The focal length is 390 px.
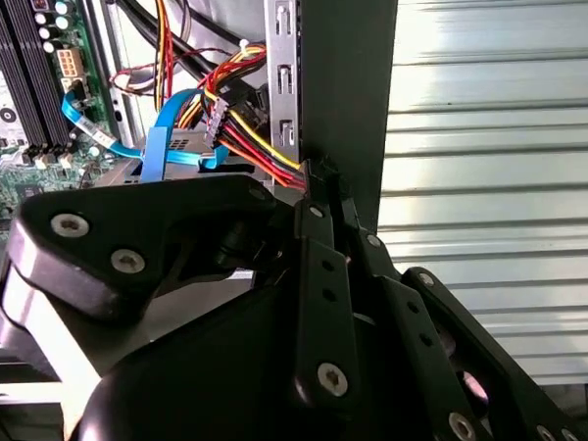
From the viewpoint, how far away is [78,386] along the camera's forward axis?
0.07 metres

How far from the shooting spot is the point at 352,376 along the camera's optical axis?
0.07 metres

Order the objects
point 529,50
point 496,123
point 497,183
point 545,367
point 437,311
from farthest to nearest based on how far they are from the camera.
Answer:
point 545,367 → point 497,183 → point 496,123 → point 529,50 → point 437,311

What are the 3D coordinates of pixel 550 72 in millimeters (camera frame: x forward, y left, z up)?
(321, -214, 124)

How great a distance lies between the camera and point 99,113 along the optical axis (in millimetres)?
315

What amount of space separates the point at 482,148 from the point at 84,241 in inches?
14.23

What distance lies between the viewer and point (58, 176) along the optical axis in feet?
1.11

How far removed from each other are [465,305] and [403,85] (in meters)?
0.27

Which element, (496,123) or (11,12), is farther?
(496,123)

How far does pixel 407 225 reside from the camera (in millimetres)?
398

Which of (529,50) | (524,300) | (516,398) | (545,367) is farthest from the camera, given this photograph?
(545,367)

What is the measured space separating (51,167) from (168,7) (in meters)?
0.17

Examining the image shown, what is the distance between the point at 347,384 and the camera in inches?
2.62

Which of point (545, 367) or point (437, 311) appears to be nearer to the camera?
point (437, 311)

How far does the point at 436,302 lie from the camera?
111mm

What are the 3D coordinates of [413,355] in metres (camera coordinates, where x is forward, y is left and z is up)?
(0.080, -0.025, -0.028)

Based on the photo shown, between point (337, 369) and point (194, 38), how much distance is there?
0.979 feet

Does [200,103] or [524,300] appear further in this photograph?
[524,300]

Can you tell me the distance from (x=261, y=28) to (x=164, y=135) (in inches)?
7.40

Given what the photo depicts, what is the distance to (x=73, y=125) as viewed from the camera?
316mm

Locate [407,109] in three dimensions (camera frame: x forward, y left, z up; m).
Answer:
(0.337, -0.098, 0.097)

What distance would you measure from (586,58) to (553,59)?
0.03 m

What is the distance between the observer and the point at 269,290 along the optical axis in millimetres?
90
